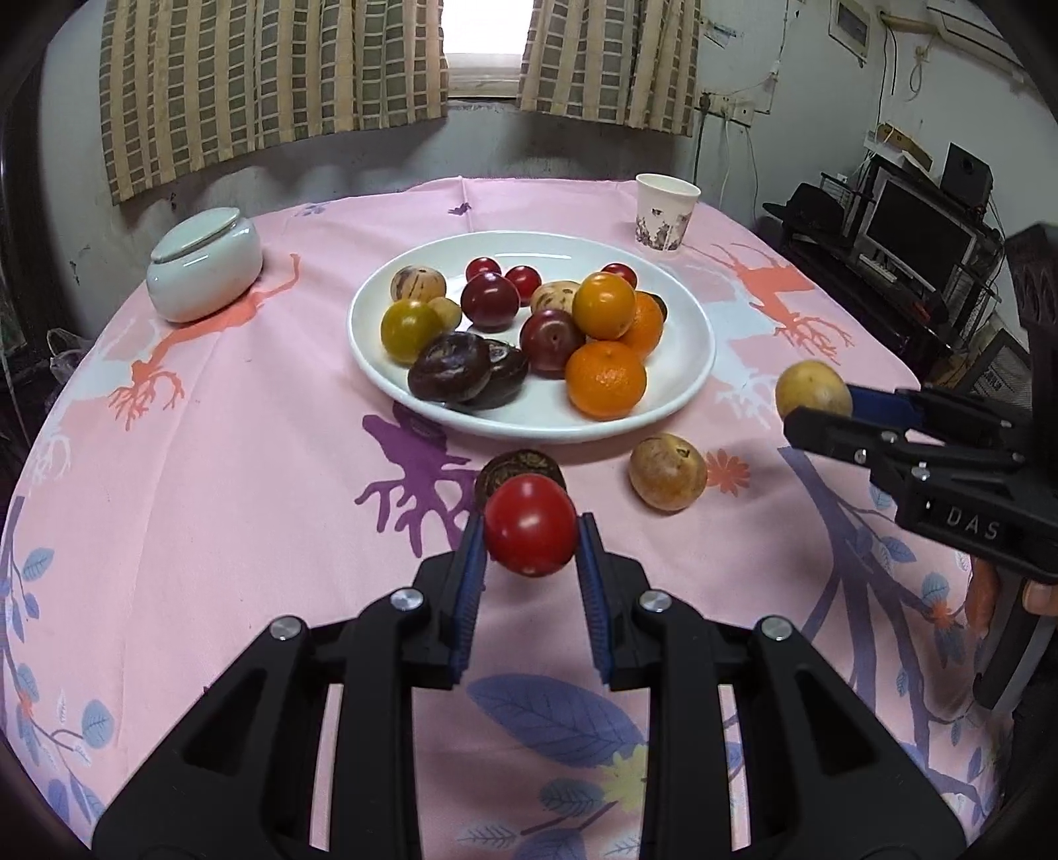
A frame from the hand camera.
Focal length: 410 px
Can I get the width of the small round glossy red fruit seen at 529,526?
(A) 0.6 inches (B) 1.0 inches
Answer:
B
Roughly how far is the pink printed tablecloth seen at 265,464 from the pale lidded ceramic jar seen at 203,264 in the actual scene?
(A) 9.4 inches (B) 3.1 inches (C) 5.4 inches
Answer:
A
